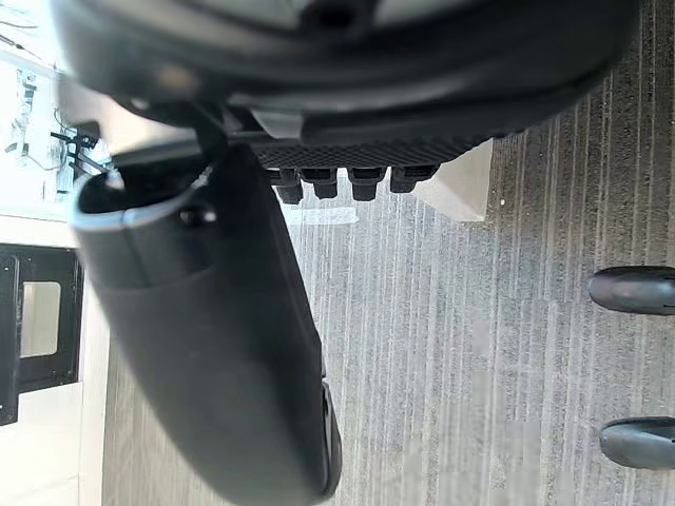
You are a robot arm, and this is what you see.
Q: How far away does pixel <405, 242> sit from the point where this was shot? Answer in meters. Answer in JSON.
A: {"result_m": 0.729}
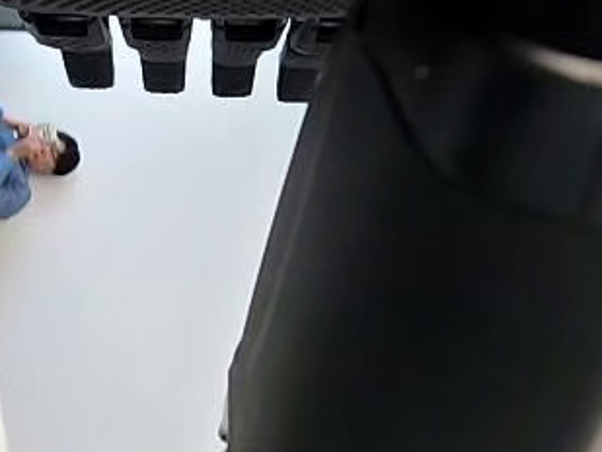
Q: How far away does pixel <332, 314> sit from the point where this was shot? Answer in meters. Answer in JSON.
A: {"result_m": 0.057}
